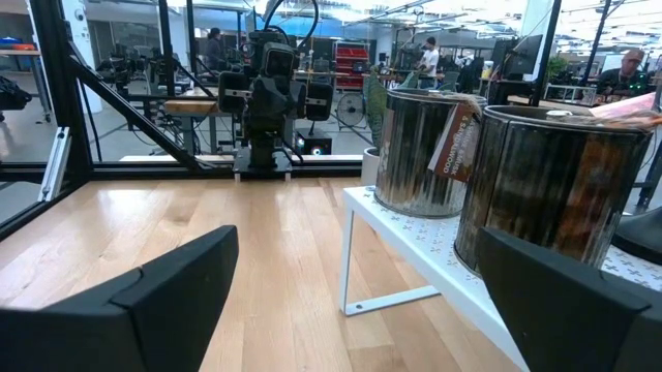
Sideways and up-down adjustment to point the claw at the metal can at pixel (557, 168)? Answer in a sentence. -> The gripper is lined up with the metal can at pixel (557, 168) once it moves 9.4cm right and 0.8cm up.
How far does the hand have to reach forward to get level with the metal can at pixel (557, 168)? Answer in a sentence. -> Moving straight along its axis, the tool tip reaches the level of the metal can at pixel (557, 168) after 5.0cm.
